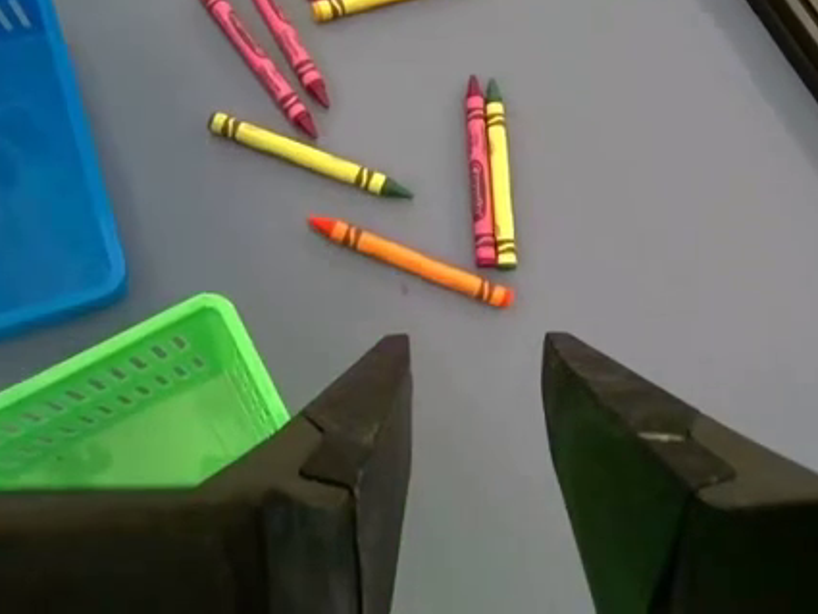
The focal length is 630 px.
Q1. If the green tray @ [149, 410] were dragged vertically to the bottom of the photo, would the bottom-left quarter contain it?
A1. Yes

Q2. Is nudging the orange crayon @ [347, 235] to the left in the camera frame the way to close the gap between it and the gripper?
A2. No

Q3. Suppose the pink crayon @ [474, 102] is centered in the frame; which way should the camera turn to center the orange crayon @ [347, 235] instead, right or left?
A3. Left

Q4. To spot the green tray @ [149, 410] near the beginning of an edge-to-edge sweep of the photo, should the sweep begin at the left or right edge?
A4. Left

